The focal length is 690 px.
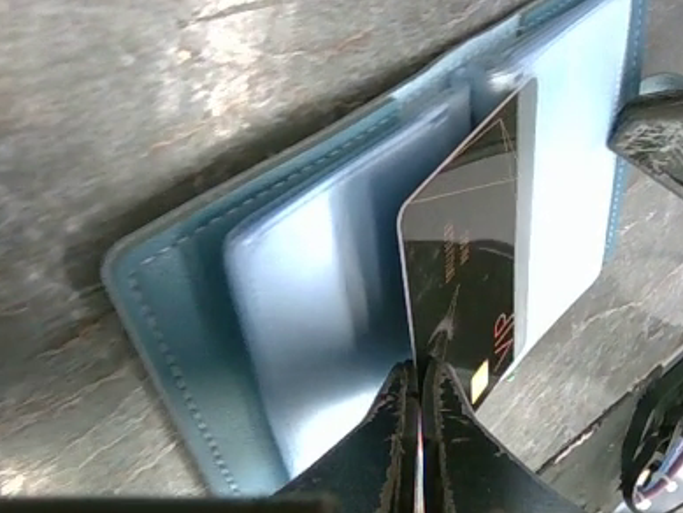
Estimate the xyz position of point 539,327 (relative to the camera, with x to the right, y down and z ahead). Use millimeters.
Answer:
(60, 21, 201)

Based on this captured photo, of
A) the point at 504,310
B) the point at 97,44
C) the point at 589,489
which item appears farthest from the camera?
the point at 589,489

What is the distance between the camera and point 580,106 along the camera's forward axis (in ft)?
0.552

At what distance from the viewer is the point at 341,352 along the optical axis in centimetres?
13.7

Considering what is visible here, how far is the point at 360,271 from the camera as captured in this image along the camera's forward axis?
0.132 m

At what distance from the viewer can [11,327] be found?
0.100 meters

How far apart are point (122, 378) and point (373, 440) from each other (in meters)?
0.044

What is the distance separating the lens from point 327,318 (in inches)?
5.11

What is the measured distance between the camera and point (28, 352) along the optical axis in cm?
10.3

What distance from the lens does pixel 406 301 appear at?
0.445 feet

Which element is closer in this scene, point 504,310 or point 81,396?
point 81,396

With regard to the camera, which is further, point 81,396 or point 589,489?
point 589,489

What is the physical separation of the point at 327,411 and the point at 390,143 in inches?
2.25

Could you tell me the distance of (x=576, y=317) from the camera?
0.249 metres

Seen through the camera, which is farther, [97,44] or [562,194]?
[562,194]

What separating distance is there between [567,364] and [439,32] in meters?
0.170

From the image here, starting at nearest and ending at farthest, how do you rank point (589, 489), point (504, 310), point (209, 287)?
point (209, 287) → point (504, 310) → point (589, 489)

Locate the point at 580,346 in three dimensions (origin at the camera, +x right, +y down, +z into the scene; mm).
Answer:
(96, 36, 266)

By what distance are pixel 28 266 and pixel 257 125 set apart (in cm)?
4.0

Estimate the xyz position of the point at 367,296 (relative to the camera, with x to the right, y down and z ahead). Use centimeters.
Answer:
(0.5, 0.8, 13.7)

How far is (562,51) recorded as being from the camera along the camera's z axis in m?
0.152

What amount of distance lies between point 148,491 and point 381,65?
9.0cm

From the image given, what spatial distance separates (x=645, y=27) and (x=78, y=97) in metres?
0.162
